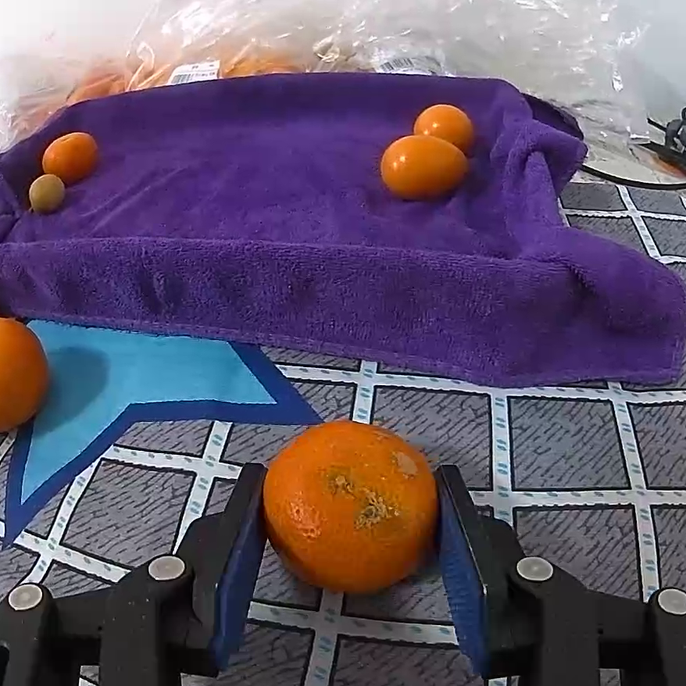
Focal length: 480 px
In a list sorted by decreasing x-coordinate, would an object exactly at the image centre come after or before the purple towel at 238,212?
Answer:
before
Nudging the purple towel at 238,212 so it sits nearer the image's vertical centre line means moving it which way, right or left?
Answer:
right
